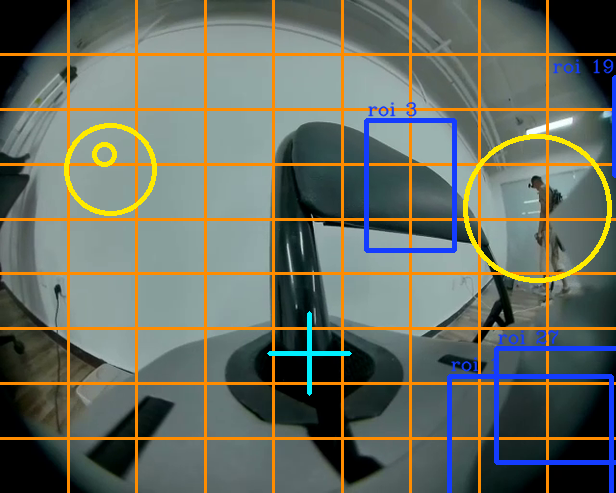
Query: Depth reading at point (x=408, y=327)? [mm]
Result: 616 mm
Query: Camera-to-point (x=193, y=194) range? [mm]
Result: 324 mm
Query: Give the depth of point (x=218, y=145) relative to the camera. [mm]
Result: 316 mm
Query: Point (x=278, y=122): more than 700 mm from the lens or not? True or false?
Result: false
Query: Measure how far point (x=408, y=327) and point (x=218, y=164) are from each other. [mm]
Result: 1057 mm
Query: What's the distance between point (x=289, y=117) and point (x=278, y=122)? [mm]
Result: 42 mm
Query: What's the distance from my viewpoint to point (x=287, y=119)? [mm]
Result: 367 mm
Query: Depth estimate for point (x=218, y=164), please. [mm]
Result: 328 mm
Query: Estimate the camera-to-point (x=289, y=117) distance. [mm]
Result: 368 mm
